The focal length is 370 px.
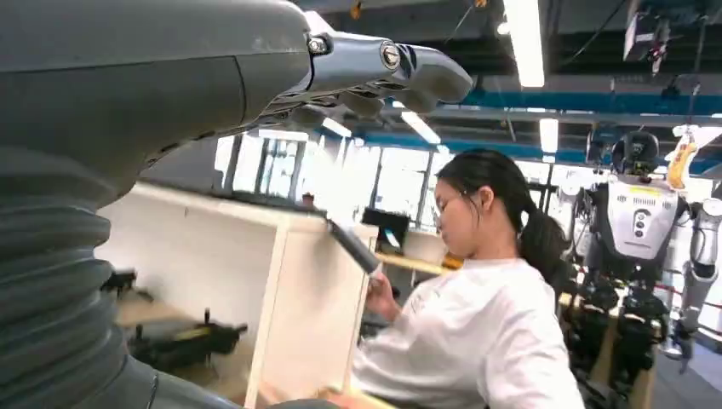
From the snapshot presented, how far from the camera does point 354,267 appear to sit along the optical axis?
530 mm

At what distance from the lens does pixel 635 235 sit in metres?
1.577

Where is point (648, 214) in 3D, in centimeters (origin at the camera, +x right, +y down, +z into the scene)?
(122.0, 3.4, 156.5)

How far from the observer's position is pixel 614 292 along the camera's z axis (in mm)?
1681

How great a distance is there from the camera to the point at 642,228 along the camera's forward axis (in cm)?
156.7

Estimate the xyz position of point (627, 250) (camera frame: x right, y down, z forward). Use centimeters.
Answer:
(114.5, 19.1, 158.5)

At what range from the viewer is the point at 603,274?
170.4 centimetres

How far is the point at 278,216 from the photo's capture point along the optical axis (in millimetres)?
415

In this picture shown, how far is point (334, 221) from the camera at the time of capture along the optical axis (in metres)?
0.456

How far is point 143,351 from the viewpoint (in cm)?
43.6

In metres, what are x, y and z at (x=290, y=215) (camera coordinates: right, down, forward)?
(-0.089, 0.010, 0.423)

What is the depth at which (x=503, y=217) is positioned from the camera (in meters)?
0.783
